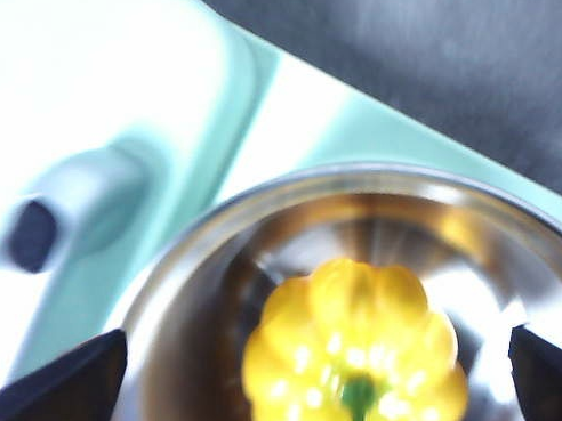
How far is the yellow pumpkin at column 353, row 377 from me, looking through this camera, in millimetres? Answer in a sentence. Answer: The yellow pumpkin at column 353, row 377 sits 164 mm from the camera.
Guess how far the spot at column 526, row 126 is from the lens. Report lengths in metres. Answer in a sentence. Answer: The depth of the spot at column 526, row 126 is 0.252 m.
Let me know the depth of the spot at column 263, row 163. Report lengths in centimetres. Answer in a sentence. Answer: The estimated depth of the spot at column 263, row 163 from the camera is 20.3 cm.
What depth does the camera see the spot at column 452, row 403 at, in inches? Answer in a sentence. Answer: Measured from the camera, the spot at column 452, row 403 is 6.5 in away.
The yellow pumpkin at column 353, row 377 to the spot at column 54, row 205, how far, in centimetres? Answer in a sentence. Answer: The yellow pumpkin at column 353, row 377 and the spot at column 54, row 205 are 10.6 cm apart.
